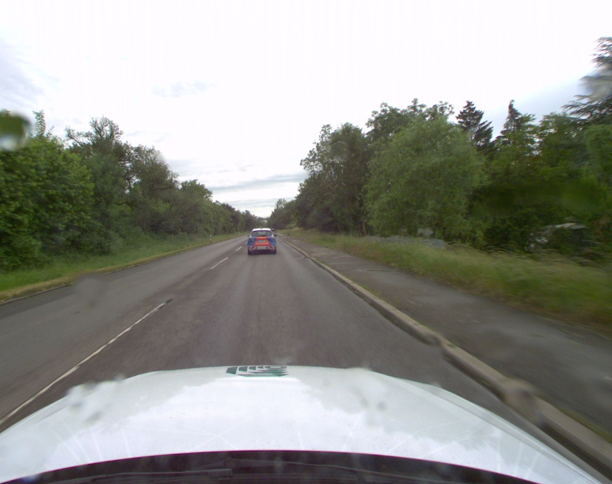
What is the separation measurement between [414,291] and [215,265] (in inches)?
356

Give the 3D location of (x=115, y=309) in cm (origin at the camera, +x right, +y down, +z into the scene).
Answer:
(-385, 133, 698)

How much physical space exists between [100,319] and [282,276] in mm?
5942

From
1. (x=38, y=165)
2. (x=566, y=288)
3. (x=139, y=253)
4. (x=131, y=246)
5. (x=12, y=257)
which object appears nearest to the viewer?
(x=566, y=288)

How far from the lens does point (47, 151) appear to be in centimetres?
1637

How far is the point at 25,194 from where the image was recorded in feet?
48.2

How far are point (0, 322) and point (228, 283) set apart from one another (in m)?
5.23

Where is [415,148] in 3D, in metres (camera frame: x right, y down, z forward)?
(5.13, -4.51, 18.80)

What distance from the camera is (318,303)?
24.7 feet

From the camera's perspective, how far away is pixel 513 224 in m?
17.3

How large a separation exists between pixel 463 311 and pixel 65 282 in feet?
37.4

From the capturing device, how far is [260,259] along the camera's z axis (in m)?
18.1

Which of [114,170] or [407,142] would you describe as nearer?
[407,142]

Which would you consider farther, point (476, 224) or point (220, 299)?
point (476, 224)

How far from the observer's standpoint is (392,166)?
1752cm

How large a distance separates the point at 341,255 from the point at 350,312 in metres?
10.9

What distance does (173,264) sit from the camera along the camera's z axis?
16626 mm

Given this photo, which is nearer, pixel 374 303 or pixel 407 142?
pixel 374 303

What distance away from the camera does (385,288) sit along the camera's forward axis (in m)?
8.73

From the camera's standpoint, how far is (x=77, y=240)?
19674mm

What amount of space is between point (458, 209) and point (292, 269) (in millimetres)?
7916

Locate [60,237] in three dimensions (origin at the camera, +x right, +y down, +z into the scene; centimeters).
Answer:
(-1211, -20, 1652)

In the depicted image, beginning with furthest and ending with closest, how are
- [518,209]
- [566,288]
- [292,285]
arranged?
[518,209] → [292,285] → [566,288]
